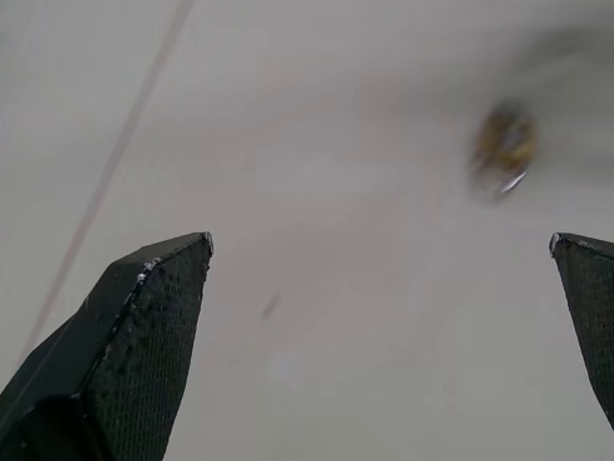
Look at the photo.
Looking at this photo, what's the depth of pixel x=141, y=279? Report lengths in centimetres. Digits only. 7.2
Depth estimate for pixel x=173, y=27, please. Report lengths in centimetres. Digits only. 28.4
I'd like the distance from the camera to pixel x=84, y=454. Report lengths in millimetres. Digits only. 62
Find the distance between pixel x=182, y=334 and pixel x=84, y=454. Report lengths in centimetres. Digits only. 2.7
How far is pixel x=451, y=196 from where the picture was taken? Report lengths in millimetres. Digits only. 199
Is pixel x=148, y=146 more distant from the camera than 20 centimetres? yes
